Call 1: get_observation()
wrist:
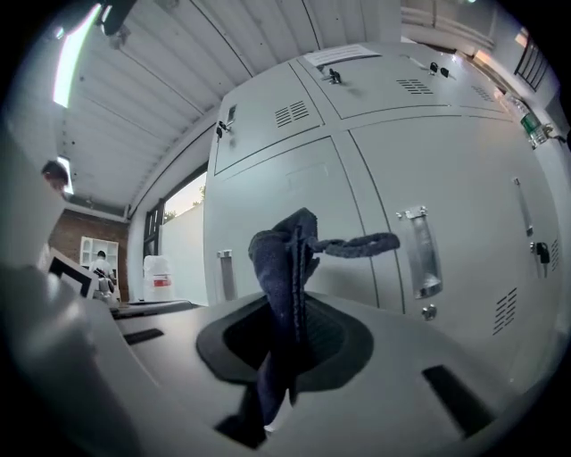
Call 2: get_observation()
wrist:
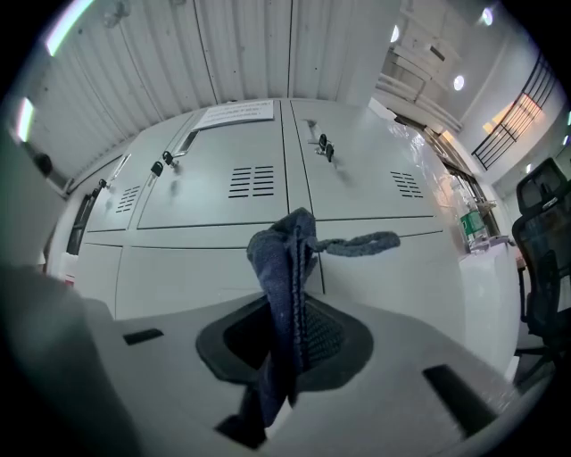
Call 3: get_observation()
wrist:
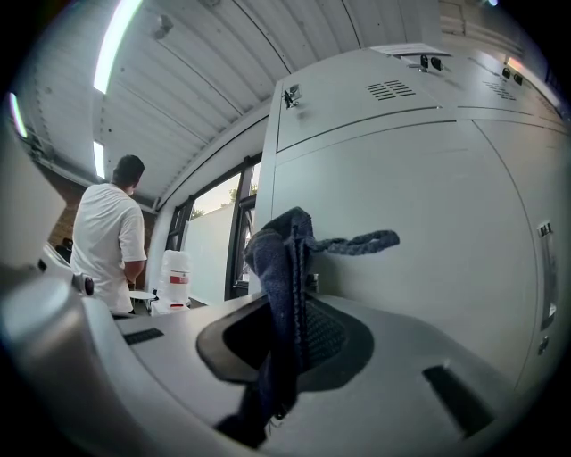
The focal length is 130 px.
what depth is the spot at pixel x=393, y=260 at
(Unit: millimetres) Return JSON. {"estimate_mm": 89}
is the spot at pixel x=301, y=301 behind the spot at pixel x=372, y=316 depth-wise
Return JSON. {"estimate": true}
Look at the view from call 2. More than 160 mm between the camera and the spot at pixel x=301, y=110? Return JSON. {"estimate": true}
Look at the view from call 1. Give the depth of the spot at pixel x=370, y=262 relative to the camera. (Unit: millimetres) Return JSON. {"estimate_mm": 142}
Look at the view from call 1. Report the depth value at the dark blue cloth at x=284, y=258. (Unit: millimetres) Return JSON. {"estimate_mm": 89}
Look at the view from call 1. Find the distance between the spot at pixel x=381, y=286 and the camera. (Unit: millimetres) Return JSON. {"estimate_mm": 132}
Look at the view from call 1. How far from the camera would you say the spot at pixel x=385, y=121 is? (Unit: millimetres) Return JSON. {"estimate_mm": 159}
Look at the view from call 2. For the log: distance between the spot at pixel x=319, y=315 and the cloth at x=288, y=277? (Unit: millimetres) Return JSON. {"estimate_mm": 31}
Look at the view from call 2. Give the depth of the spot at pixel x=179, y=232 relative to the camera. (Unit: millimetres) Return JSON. {"estimate_mm": 163}
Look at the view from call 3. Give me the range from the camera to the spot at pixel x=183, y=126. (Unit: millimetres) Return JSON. {"estimate_mm": 1343}
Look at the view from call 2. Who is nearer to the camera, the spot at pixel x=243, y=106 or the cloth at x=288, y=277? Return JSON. {"estimate": "cloth at x=288, y=277"}
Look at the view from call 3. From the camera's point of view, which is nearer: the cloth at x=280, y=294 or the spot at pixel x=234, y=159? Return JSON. {"estimate": "cloth at x=280, y=294"}
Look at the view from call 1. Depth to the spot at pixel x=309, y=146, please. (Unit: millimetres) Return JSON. {"estimate_mm": 203}
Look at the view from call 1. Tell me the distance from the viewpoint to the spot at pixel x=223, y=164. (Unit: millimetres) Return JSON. {"estimate_mm": 282}
